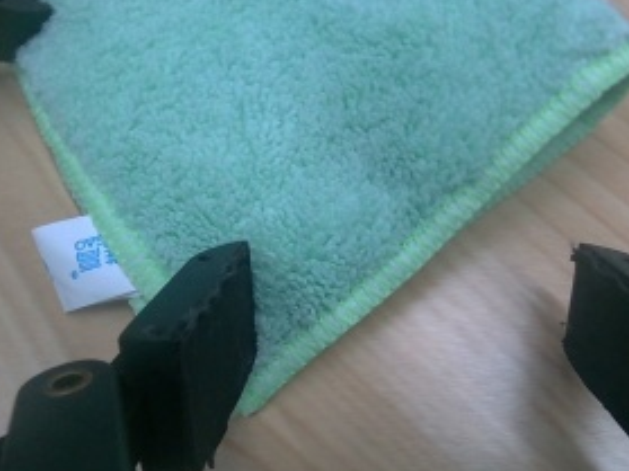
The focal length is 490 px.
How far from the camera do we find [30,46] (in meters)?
0.147

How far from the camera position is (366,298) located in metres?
0.091

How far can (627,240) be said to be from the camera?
0.109 m

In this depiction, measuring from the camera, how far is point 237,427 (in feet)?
0.338

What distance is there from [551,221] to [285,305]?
6.8 centimetres

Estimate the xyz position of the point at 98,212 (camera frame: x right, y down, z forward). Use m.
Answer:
(-0.045, -0.005, 0.109)

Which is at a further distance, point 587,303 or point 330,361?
point 330,361

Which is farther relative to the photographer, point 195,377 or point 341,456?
point 341,456

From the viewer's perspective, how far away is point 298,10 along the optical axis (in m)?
0.114

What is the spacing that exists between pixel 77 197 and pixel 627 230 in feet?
0.419

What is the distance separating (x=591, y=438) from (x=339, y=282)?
60 millimetres

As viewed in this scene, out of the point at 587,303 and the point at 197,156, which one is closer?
the point at 587,303

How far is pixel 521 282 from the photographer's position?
0.108m

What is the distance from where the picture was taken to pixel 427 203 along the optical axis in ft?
0.299

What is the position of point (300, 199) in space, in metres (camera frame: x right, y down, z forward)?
(-0.002, -0.007, 0.097)

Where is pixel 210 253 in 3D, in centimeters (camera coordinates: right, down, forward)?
(-1.8, 0.3, 8.9)

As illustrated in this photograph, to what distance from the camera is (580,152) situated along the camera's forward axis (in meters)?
0.121

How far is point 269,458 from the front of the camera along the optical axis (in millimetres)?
100

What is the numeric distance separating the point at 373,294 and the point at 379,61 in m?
0.048

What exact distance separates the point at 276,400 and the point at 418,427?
0.098 ft

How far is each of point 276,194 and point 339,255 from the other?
18 millimetres
